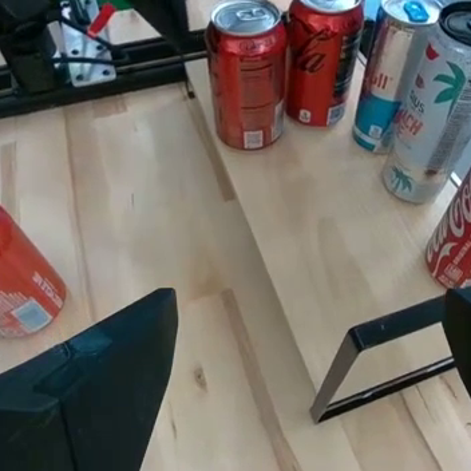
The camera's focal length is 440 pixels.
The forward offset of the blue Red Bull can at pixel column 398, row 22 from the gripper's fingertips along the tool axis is 25.7 centimeters.
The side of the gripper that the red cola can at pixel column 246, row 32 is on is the left.
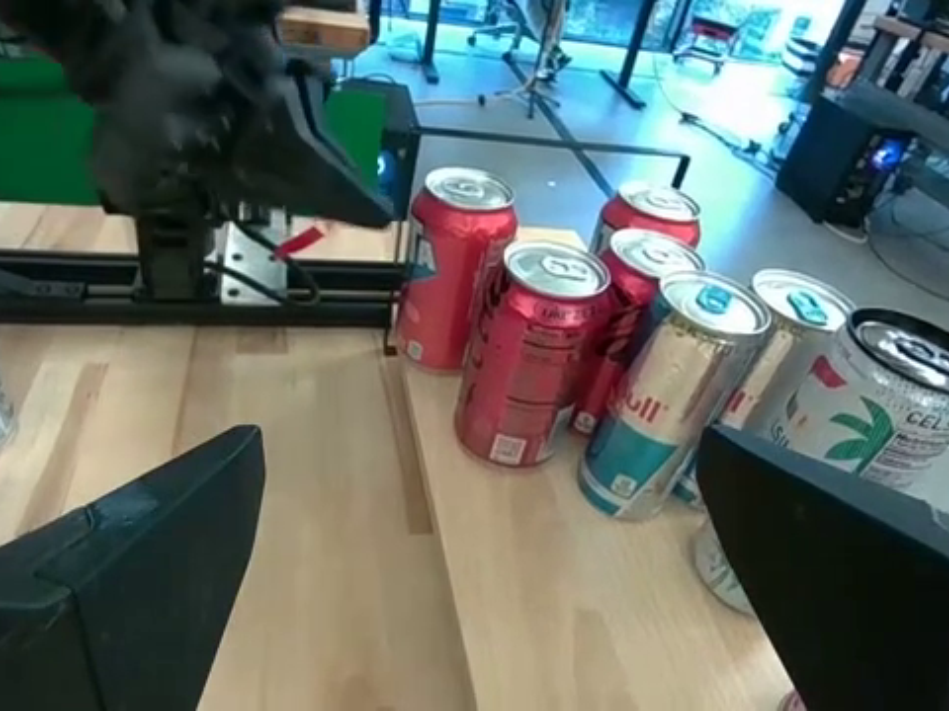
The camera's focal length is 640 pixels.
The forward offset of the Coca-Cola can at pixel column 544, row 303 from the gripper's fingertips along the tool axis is 19.7 centimeters.
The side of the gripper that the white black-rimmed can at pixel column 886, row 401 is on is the right.
